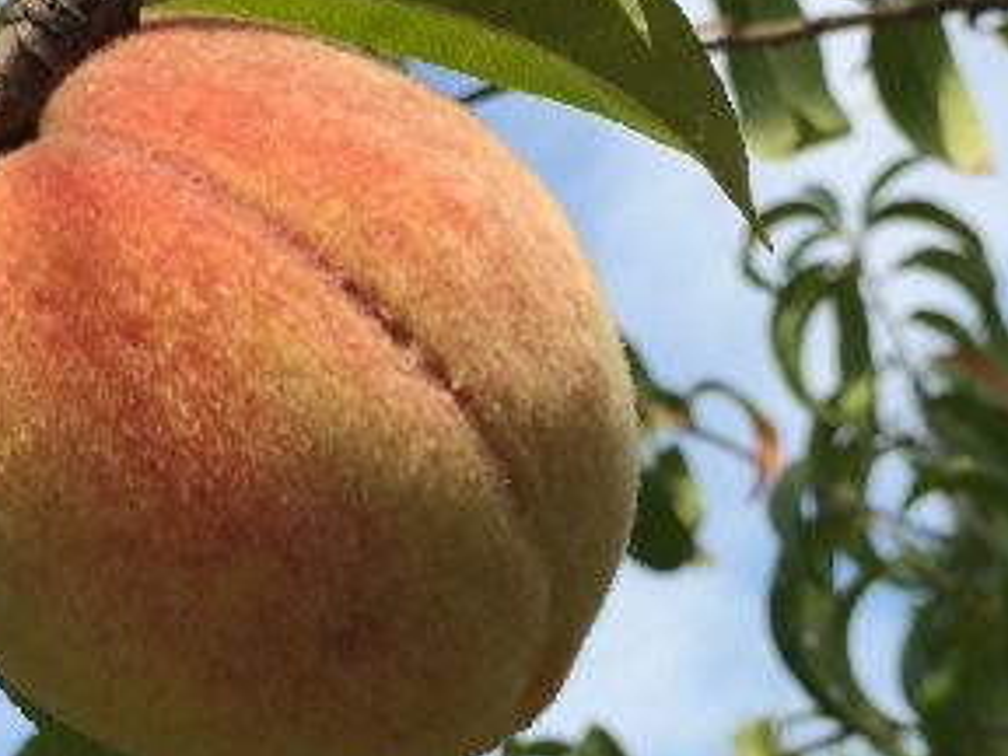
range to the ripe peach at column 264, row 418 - 27.6 centimetres.
